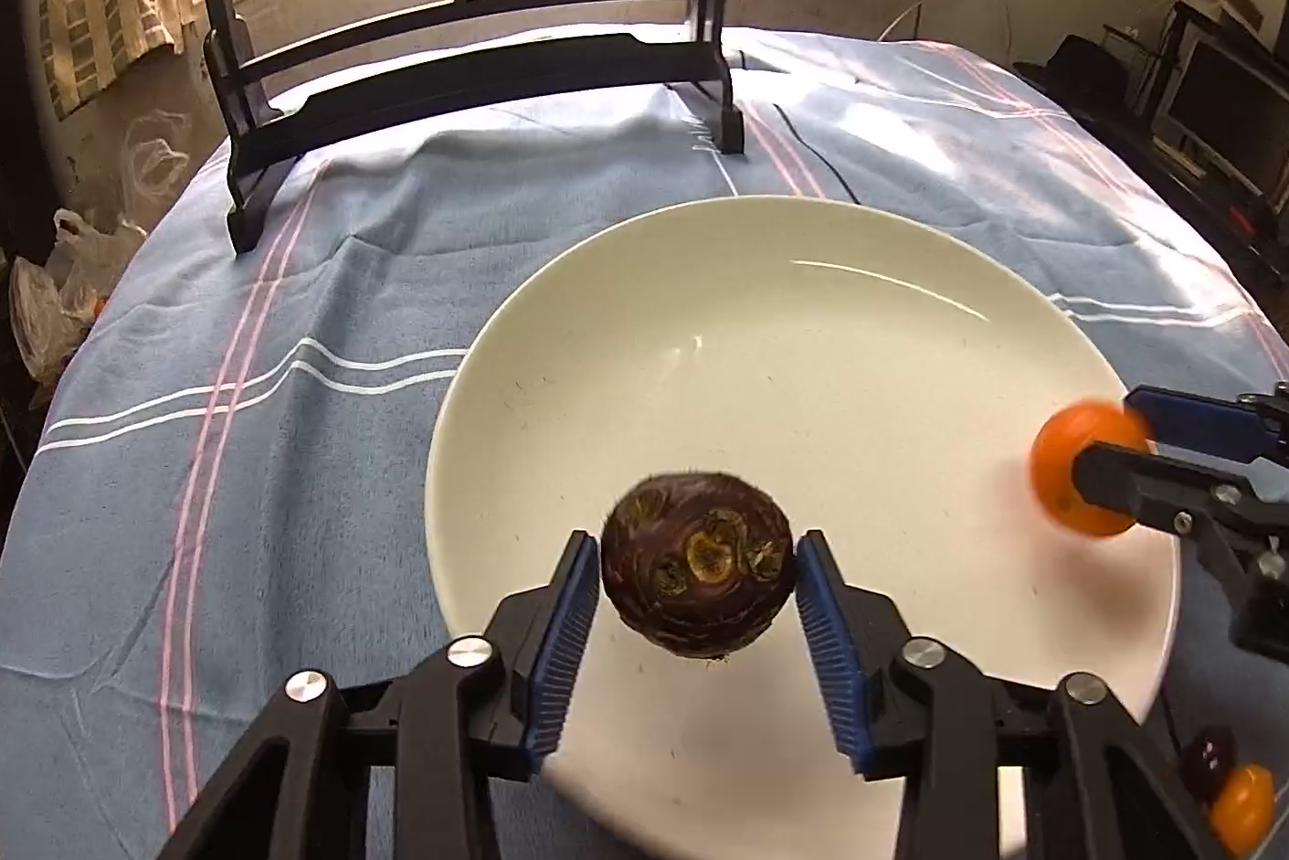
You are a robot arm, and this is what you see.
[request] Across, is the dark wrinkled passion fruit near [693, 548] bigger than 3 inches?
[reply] no
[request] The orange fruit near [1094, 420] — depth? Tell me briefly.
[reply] Estimated at 5.4 inches.
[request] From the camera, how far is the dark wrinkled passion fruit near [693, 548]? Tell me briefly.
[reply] 4.1 inches from the camera.
